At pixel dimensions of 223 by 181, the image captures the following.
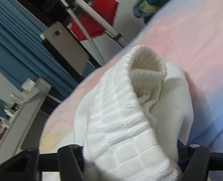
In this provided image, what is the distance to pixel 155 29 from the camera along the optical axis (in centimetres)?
44.2

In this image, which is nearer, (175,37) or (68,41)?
(175,37)

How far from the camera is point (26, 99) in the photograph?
6.012 ft

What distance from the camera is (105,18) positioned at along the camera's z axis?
1.258m

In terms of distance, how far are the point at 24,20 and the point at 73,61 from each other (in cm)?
101.3

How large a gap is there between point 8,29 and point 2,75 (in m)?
0.603

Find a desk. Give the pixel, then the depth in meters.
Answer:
(23, 113), 1.523 meters

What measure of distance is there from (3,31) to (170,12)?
1.938m

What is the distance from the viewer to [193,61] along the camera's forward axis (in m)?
0.263

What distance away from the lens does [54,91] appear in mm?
2111

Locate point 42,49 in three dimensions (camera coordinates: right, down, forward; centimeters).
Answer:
(-72.6, -42.3, 184.8)

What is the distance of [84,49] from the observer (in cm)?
136.5

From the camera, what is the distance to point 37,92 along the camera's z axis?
175.9 centimetres

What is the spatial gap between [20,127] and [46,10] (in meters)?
1.255

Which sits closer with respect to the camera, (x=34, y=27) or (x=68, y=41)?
(x=68, y=41)

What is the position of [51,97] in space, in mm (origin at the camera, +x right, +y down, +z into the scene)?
(-657, 68, 1973)

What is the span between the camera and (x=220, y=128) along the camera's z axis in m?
0.161

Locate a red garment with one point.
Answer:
[107, 8]

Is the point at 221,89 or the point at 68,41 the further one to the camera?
the point at 68,41
